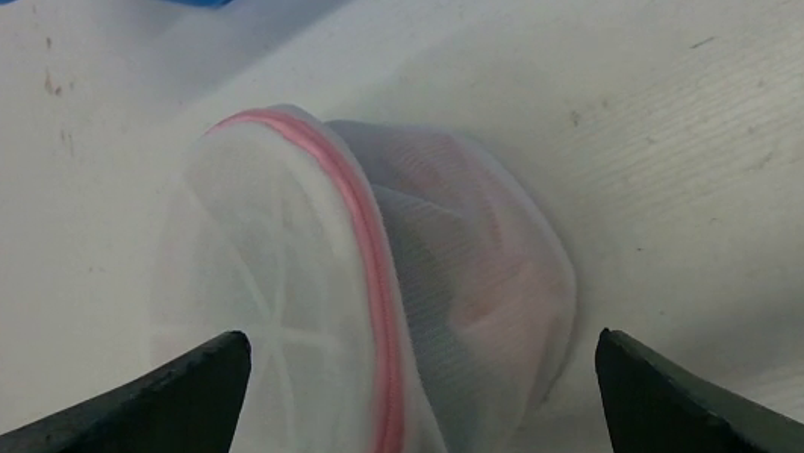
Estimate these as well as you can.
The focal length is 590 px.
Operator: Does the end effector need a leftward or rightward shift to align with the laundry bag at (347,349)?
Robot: Hmm, left.
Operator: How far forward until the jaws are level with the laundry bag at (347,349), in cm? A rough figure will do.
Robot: Roughly 1cm.
